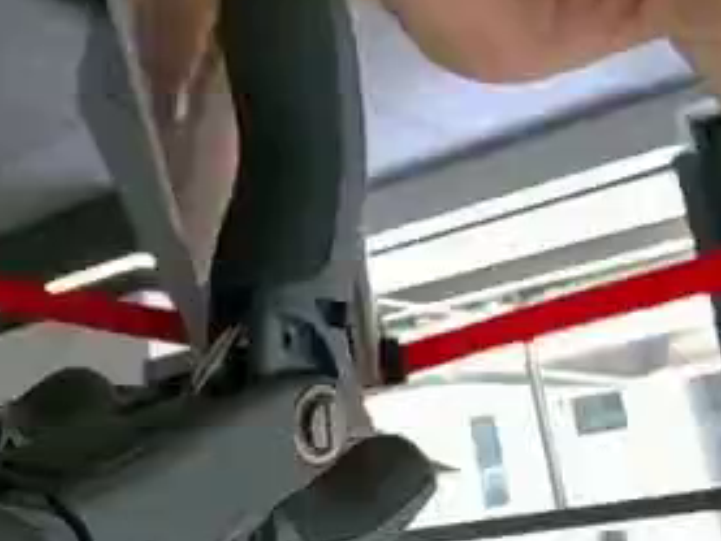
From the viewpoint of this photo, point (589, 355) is 385.1 centimeters away.
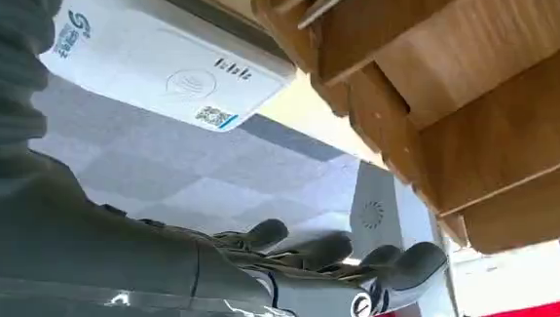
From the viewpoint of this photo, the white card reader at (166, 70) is 24.4 centimeters away.
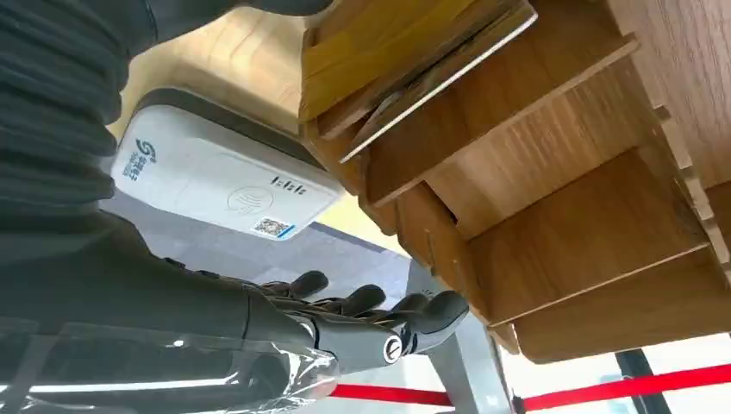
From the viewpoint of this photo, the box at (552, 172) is 18.1 centimeters away.
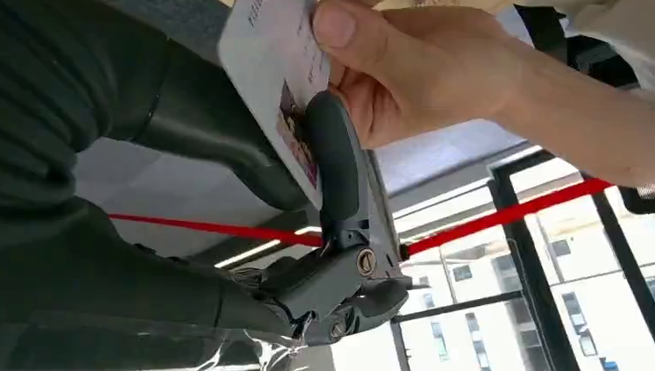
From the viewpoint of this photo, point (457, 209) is 382.2 centimeters away.
